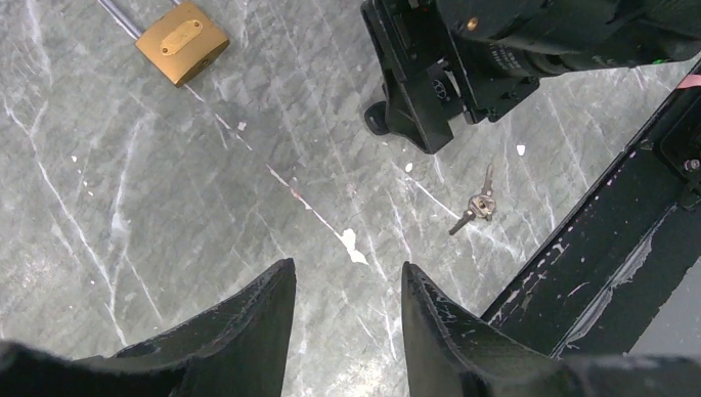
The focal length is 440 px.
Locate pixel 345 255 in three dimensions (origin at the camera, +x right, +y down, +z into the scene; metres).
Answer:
(-0.004, 0.047, 0.362)

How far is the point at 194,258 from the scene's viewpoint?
347mm

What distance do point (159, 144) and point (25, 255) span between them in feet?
0.413

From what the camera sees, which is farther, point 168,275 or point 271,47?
point 271,47

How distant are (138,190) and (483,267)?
288 mm

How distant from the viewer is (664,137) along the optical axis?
1.338 feet

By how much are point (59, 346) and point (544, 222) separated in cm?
40.4

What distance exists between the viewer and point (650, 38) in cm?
17.4

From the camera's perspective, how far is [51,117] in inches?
13.67

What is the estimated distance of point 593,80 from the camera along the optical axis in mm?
415

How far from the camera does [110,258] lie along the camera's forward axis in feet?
1.111

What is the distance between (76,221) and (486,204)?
1.082 feet

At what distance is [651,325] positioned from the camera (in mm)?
386

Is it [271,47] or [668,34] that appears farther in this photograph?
[271,47]

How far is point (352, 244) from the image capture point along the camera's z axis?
14.35 inches

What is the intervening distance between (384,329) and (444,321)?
27.9 centimetres

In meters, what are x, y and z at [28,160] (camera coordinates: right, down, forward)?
(-0.243, -0.029, 0.341)

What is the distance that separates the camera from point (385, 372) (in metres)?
0.354

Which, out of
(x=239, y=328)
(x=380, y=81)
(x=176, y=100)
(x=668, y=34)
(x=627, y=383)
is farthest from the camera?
(x=380, y=81)

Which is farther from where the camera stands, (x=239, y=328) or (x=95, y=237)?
(x=95, y=237)

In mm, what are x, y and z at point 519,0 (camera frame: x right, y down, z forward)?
(55, -64, 143)

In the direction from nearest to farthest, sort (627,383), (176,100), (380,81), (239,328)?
(627,383) → (239,328) → (176,100) → (380,81)

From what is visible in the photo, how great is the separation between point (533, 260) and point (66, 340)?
15.16 inches
